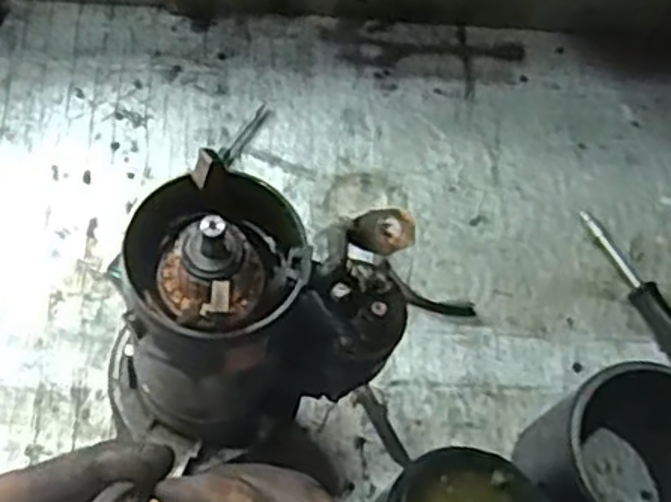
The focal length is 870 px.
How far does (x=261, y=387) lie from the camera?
1.390 feet

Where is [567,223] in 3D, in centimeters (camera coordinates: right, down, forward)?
(18.4, -2.3, 71.5)

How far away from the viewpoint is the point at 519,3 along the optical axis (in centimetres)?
77.4

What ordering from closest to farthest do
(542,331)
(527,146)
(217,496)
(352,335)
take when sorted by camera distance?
(217,496)
(352,335)
(542,331)
(527,146)

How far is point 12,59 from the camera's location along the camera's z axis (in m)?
0.717

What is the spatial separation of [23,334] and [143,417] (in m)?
0.191

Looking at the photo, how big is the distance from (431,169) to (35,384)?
352mm

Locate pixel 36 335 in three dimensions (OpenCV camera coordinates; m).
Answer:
(-0.215, 0.061, 0.616)

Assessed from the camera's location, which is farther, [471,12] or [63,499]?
[471,12]

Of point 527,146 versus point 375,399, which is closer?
point 375,399

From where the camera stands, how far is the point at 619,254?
705 millimetres

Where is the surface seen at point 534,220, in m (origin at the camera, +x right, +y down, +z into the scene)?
(0.159, -0.026, 0.718)

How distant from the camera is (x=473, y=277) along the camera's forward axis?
0.688 m

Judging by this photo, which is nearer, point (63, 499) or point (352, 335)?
point (63, 499)

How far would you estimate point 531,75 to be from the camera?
78.8 centimetres

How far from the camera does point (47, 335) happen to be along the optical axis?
0.617 metres

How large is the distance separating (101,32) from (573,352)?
0.470 meters

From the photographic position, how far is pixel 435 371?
65.0 centimetres

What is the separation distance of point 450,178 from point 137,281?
1.376 feet

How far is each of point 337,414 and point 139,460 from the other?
0.328 m

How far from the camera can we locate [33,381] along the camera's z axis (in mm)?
601

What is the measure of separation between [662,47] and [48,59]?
0.551 meters

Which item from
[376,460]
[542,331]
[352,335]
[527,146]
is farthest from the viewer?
[527,146]
